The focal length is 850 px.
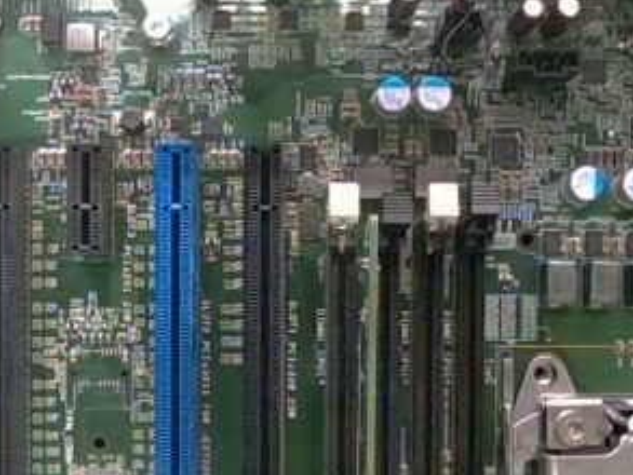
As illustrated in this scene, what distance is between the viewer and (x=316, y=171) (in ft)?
0.689

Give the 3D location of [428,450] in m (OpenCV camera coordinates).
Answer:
(0.027, 0.051, 0.201)

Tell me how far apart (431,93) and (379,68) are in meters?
0.017

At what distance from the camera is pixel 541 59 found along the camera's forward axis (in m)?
0.201

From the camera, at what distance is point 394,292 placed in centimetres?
20.5

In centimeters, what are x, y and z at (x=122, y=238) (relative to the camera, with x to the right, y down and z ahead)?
(-4.7, 0.1, 20.8)

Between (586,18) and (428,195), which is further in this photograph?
(586,18)

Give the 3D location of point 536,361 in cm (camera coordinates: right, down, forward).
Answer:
(5.4, 3.0, 20.5)

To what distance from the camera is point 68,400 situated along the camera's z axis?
203 millimetres

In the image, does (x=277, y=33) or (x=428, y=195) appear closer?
(x=428, y=195)

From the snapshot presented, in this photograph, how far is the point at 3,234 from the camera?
20.3 cm

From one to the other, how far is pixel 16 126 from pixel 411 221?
0.324 feet

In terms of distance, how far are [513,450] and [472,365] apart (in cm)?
2.3

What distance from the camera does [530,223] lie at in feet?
0.687

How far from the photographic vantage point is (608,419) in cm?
20.1

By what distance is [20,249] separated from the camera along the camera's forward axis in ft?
0.673

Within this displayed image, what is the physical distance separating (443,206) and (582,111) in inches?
1.96

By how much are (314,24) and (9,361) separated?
109mm

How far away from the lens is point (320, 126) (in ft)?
0.692

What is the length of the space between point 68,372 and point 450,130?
0.360 feet
